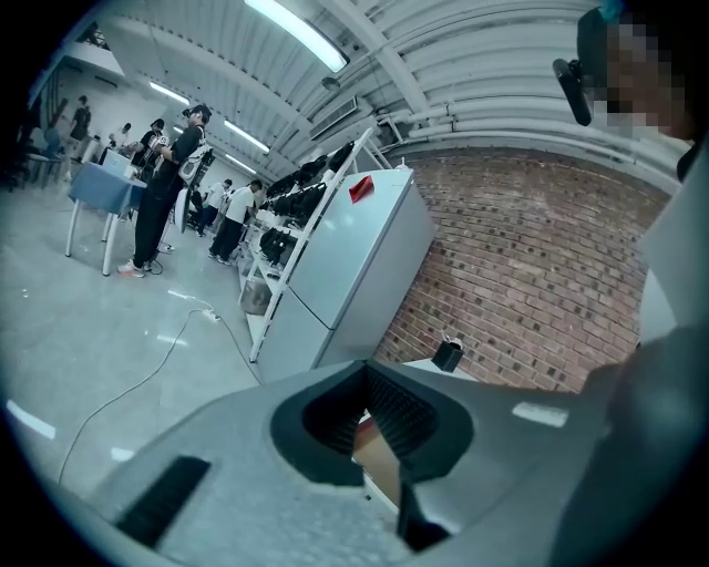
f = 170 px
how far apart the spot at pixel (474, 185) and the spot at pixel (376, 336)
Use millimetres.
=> approximately 1375 millimetres
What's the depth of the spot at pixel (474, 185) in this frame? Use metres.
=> approximately 1.066 metres
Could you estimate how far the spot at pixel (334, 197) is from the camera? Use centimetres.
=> approximately 103.3 centimetres
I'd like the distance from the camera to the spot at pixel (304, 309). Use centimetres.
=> approximately 85.2 centimetres
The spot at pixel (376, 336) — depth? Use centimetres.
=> approximately 104.0 centimetres
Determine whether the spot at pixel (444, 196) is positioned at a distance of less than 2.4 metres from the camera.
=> yes
